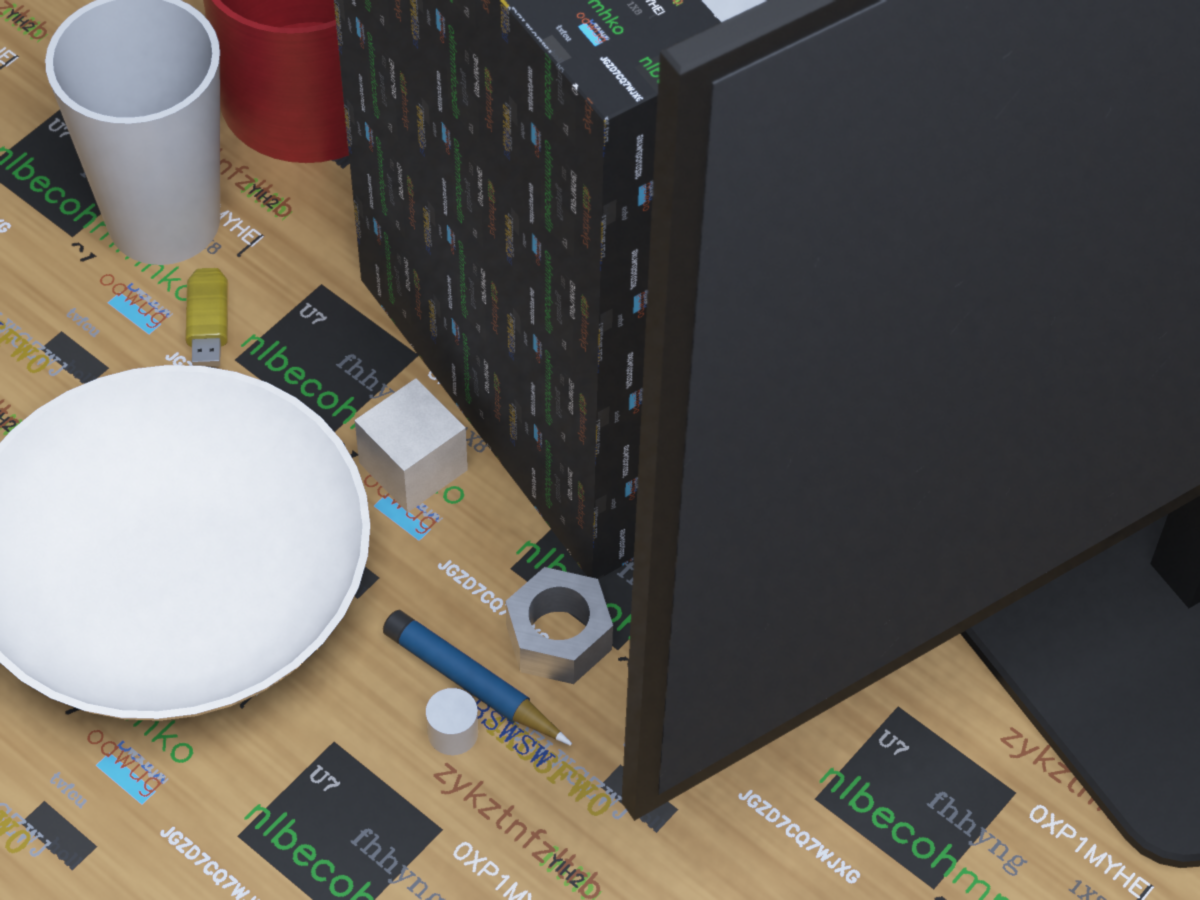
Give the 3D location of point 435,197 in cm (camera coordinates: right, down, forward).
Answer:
(-6.4, -9.8, 105.7)

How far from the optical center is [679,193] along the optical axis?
629 millimetres

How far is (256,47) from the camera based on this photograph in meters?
1.177

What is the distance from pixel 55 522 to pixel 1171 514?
0.453 m

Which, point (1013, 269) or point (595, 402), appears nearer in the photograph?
point (1013, 269)

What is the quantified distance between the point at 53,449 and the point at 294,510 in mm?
102

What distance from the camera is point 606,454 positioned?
1.043m

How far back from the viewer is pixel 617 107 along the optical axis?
0.876 meters

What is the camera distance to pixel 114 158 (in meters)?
1.132

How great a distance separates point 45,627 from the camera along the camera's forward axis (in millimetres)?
1093

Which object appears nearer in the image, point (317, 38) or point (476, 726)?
point (476, 726)

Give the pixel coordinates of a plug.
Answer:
[207,316]

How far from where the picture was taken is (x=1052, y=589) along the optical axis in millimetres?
1110

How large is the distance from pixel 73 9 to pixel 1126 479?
0.600 metres

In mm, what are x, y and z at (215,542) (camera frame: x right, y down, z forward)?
(-159, 38, 1123)

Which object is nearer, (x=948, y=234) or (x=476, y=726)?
(x=948, y=234)

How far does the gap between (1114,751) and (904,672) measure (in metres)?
0.089

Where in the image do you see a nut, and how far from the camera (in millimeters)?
(559, 598), 1103 millimeters

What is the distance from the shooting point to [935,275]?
73.3cm
